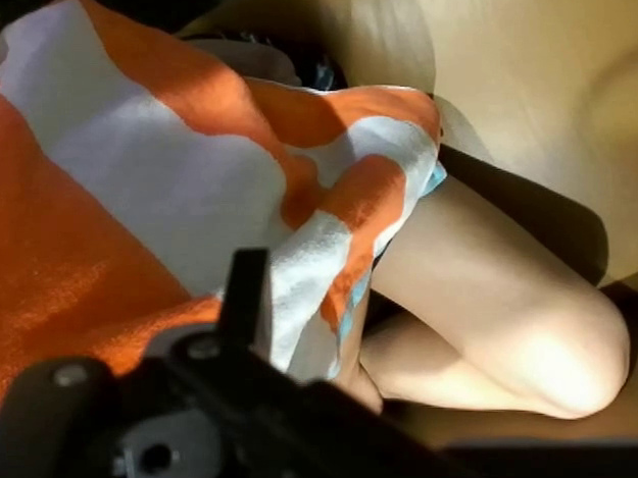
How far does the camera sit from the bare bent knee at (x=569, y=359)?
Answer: Somewhere near 67.6 centimetres.
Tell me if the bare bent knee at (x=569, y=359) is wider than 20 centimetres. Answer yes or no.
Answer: No
